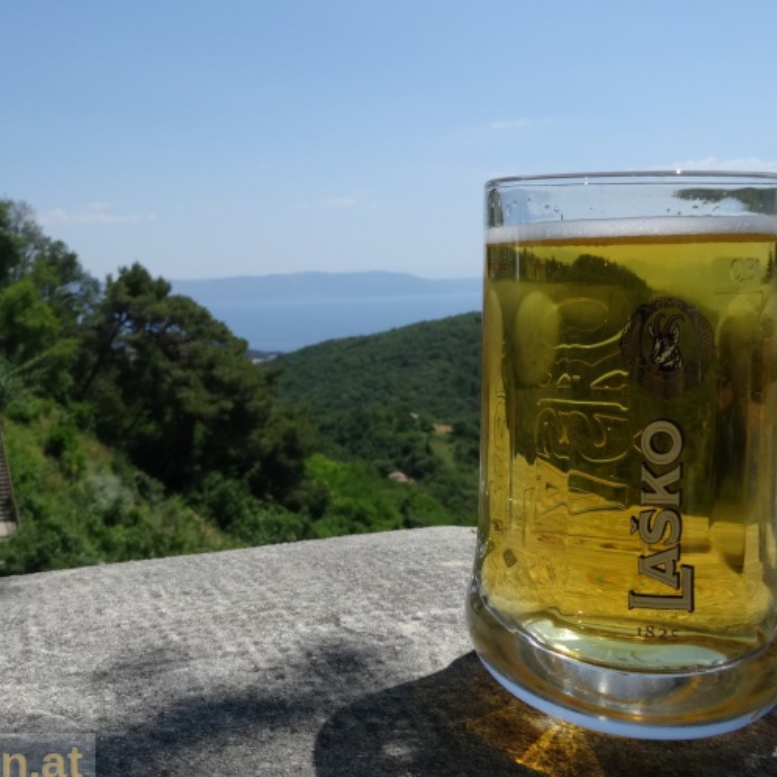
Q1. I'd like to know the distance between the glass rim at (643, 177) and the golden beer at (638, 441).
A: 0.014 meters B: 0.067 meters C: 0.031 meters
A1. B

